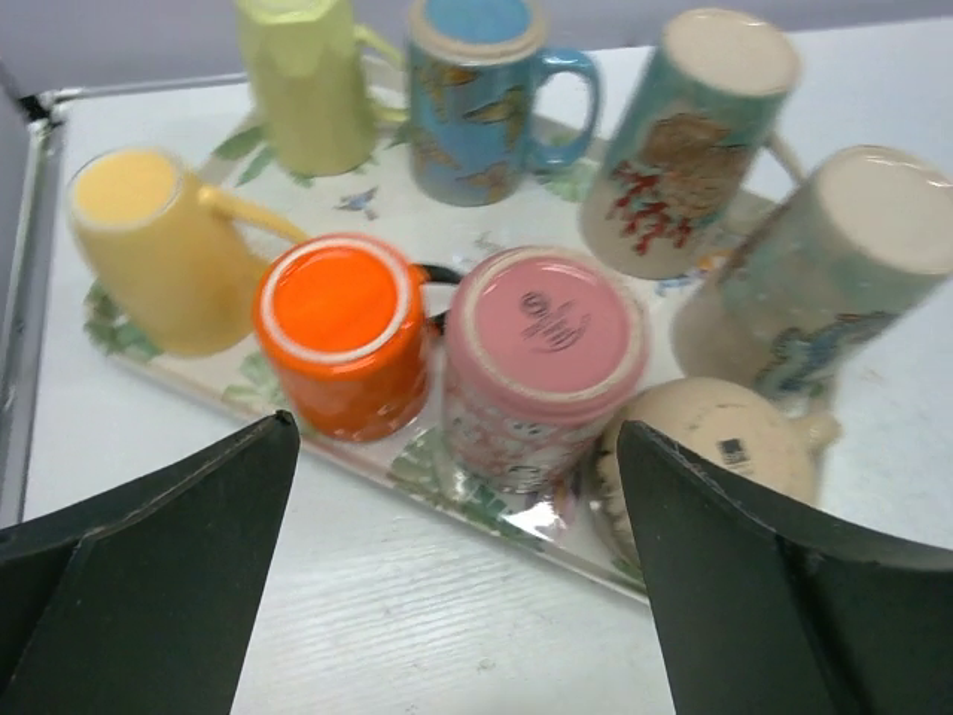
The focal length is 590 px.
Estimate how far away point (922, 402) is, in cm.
37.5
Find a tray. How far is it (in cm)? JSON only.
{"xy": [375, 200], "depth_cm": 41.8}
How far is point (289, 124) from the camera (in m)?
0.387
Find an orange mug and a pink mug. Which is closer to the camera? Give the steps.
Orange mug: pixel (346, 331), depth ≈ 27.1 cm
Pink mug: pixel (547, 334), depth ≈ 23.9 cm
Comparison: 23.9 < 27.1
Closer to the camera: pink mug
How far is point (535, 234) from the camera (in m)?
0.411
